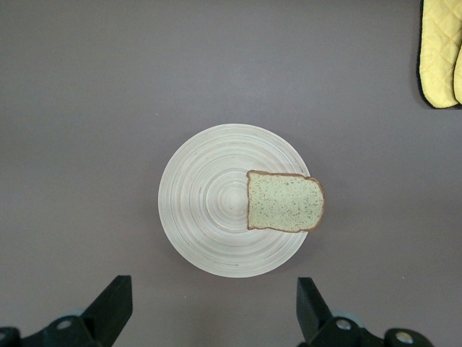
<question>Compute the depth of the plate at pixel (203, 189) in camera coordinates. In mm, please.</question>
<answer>557 mm.</answer>
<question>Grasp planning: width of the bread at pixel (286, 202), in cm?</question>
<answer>13.9 cm.</answer>
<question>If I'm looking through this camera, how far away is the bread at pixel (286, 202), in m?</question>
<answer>0.516 m.</answer>
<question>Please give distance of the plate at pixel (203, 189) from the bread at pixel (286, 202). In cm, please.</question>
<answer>16.4 cm.</answer>
